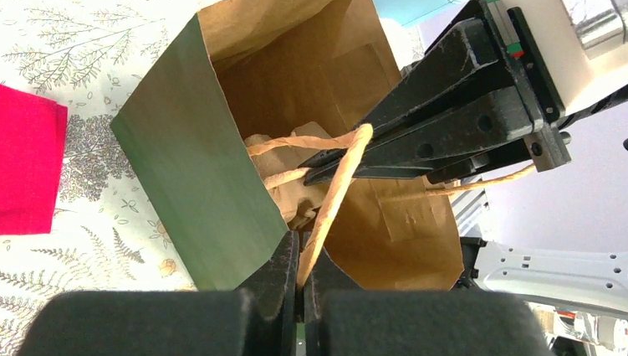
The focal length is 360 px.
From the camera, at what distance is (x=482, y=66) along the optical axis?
0.474ft

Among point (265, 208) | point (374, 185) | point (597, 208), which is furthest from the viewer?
point (597, 208)

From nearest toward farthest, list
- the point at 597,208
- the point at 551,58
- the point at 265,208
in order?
the point at 551,58 < the point at 265,208 < the point at 597,208

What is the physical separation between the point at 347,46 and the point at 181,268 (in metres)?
0.297

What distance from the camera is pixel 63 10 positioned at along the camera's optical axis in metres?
0.349

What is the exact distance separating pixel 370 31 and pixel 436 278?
178mm

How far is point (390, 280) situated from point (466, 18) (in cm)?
18.5

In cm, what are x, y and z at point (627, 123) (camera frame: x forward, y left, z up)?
(60.4, -52.3, 9.0)

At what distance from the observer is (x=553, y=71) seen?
142mm

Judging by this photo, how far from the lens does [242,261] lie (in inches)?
9.69

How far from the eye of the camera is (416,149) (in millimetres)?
180

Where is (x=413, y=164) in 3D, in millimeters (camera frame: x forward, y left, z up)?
(201, -55, 7)

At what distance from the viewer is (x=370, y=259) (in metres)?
0.300

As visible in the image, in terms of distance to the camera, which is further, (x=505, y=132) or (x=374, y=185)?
(x=374, y=185)

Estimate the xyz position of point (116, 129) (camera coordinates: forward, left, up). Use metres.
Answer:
(0.346, 0.192, 0.047)

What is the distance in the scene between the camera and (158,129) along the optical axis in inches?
10.22

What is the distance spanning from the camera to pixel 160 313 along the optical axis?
0.032 meters

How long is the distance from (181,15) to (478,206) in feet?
2.286

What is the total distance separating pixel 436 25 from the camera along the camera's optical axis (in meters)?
0.726

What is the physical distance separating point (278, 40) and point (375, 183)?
0.135 m

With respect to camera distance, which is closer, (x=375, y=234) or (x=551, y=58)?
(x=551, y=58)

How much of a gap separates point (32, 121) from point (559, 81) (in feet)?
1.277

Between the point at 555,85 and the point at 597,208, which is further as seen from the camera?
the point at 597,208
